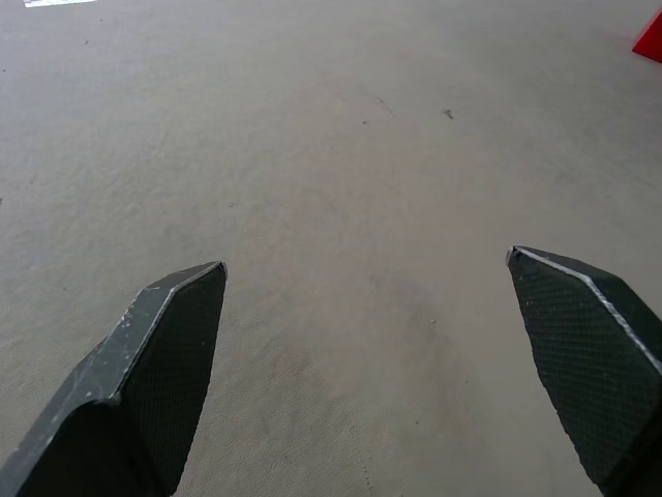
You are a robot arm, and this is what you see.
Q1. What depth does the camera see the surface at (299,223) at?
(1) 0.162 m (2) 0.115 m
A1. (1)

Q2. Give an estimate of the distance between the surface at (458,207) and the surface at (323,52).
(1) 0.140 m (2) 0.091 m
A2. (1)

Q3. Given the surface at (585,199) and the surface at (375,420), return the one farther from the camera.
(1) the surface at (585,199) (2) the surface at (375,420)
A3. (1)

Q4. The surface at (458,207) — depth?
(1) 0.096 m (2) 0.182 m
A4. (2)

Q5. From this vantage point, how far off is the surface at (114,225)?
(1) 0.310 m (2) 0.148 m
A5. (2)

